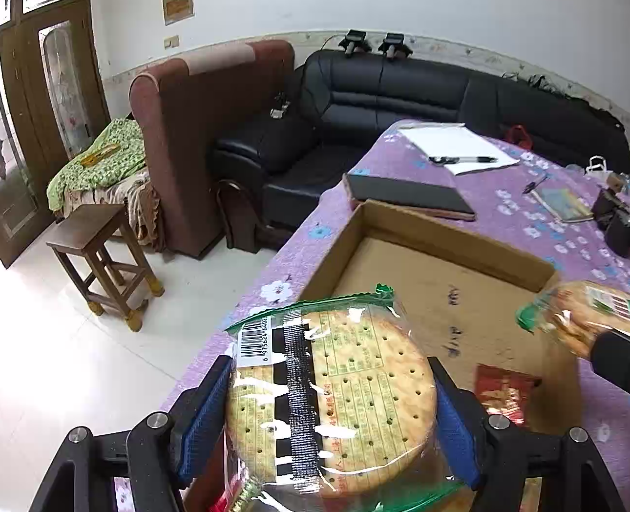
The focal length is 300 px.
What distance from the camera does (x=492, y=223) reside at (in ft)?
1.058

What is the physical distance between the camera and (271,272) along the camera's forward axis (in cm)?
25.9

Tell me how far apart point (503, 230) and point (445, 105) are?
3.717ft

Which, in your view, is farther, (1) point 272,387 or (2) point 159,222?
(2) point 159,222

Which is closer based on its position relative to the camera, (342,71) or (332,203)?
(332,203)

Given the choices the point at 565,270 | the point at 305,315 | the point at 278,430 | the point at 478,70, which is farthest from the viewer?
the point at 478,70

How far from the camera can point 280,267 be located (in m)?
0.263

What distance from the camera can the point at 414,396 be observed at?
0.272ft

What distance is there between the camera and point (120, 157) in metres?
1.487

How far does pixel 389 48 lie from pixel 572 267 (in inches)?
53.98

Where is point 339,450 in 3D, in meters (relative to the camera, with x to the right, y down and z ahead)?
(0.007, 0.056, 0.073)

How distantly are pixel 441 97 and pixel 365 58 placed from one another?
1.377ft

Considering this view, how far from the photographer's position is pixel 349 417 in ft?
0.267

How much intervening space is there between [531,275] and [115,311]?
1.511m

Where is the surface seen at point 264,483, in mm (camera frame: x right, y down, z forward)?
(-15, 65, 67)

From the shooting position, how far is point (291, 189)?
110.1 centimetres

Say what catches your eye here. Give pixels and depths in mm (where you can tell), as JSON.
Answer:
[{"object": "wooden stool", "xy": [101, 260]}, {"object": "pen", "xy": [477, 160], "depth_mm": 448}, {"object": "open cardboard box", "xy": [448, 240], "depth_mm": 255}, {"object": "booklet", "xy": [565, 203], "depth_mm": 359}, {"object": "dark tablet", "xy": [409, 196], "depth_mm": 332}, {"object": "round cracker pack", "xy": [346, 382], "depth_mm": 92}]

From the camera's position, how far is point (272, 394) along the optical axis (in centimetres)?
9.1
